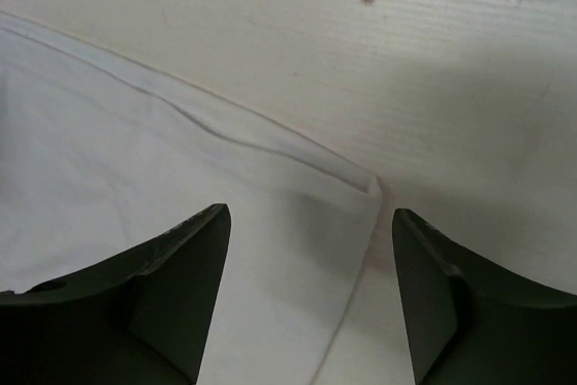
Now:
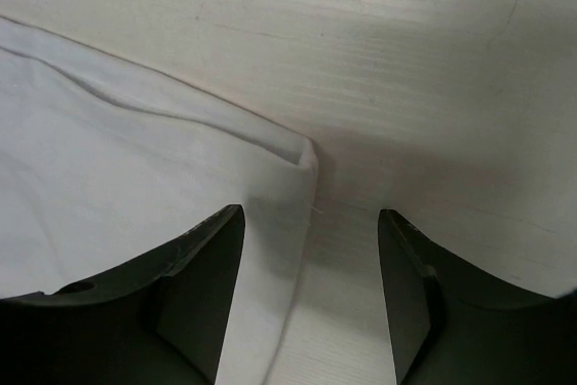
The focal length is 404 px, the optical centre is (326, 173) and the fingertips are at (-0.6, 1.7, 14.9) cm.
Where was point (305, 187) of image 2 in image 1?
[369, 212]
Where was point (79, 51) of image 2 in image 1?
[194, 93]
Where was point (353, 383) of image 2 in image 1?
out of view
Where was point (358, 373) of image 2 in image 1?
out of view
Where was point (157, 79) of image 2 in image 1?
[254, 118]
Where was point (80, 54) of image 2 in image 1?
[194, 95]
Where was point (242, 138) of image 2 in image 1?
[321, 170]
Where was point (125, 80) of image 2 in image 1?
[228, 117]
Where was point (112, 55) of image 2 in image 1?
[220, 98]
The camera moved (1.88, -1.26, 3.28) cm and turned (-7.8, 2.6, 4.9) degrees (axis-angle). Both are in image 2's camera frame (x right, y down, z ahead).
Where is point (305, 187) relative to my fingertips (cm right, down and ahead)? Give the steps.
Same point in image 1: (369, 212)
Lens distortion: small
Corrected for the turn = (369, 212) rotated by (7.8, -2.6, -4.9) degrees = (351, 154)
Parallax in x = 351 - 305 = 46 px
Pixels from centre = 351 - 326 = 25 px
Depth = (focal length * move right - pixels from centre * move ahead) / parallax = (404 * 1.88 - 25 * 3.28) / 46 = (759.52 - 82) / 46 = 677.52 / 46 = 14.7 cm
Right of the camera = (x - centre x) * depth / focal length = (305 - 326) * 14.7 / 404 = -0.8 cm
Down from the camera = (y - centre y) * depth / focal length = (187 - 173) * 14.7 / 404 = 0.5 cm
From the fingertips = (right, down, depth) - fingertips = (-0.8, 0.5, 14.7) - (-0.6, 1.7, 14.9) = (-0.2, -1.2, -0.2) cm
Is that point where the fingertips would close? maybe
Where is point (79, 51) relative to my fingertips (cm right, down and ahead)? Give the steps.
Same point in image 1: (194, 93)
Lens distortion: small
Corrected for the turn = (194, 93) rotated by (7.8, -2.6, -4.9) degrees = (159, 45)
Parallax in x = 159 - 79 = 80 px
Pixels from centre = 159 - 326 = -167 px
Depth = (focal length * move right - pixels from centre * move ahead) / parallax = (404 * 1.88 - (-167) * 3.28) / 80 = (759.52 - (-547.76)) / 80 = 1307.28 / 80 = 16.3 cm
Right of the camera ≈ -10.1 cm
Down from the camera ≈ -5.0 cm
From the fingertips = (right, down, depth) - fingertips = (-10.1, -5.0, 16.3) - (-0.6, 1.7, 14.9) = (-9.5, -6.7, 1.4) cm
Is that point where the fingertips would close? no
